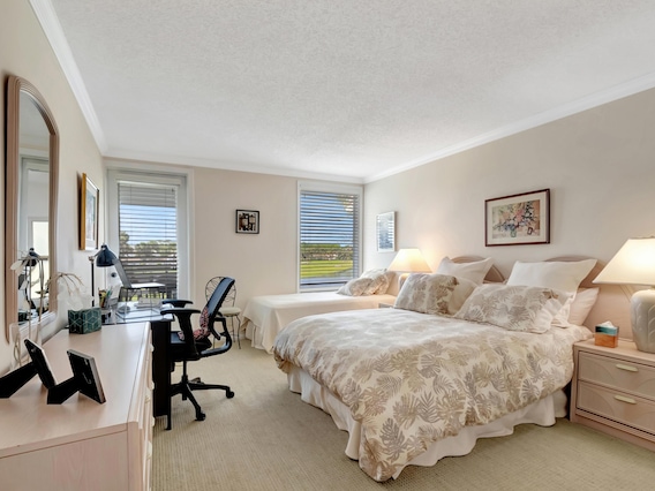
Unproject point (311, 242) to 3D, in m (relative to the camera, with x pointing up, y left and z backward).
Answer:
(0.05, 0.26, -5.74)

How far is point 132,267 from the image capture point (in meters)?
4.60

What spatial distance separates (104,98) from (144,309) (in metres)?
1.80

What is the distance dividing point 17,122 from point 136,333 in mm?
1167

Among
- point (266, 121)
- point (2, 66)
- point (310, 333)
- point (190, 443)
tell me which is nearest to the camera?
point (2, 66)

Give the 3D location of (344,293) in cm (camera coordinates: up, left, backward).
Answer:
(-71, -25, -517)

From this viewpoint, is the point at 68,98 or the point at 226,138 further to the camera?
the point at 226,138

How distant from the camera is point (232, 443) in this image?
230cm

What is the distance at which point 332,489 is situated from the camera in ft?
6.08

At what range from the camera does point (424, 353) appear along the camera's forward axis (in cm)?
217

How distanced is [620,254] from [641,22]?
1444mm

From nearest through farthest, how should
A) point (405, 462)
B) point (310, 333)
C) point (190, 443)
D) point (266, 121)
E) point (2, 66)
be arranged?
point (2, 66)
point (405, 462)
point (190, 443)
point (310, 333)
point (266, 121)

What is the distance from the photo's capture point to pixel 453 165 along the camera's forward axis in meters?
4.30

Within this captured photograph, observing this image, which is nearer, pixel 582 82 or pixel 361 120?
pixel 582 82

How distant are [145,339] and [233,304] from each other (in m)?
3.15

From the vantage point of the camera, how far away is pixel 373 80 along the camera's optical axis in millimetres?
2604

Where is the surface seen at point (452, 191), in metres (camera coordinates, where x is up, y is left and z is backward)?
(0.66, -1.54, -4.30)

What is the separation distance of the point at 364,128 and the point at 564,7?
77.7 inches

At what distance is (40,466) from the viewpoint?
866 mm

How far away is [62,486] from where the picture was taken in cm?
89

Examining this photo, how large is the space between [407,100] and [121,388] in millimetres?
2844

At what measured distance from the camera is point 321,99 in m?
2.93

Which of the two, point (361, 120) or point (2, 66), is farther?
point (361, 120)
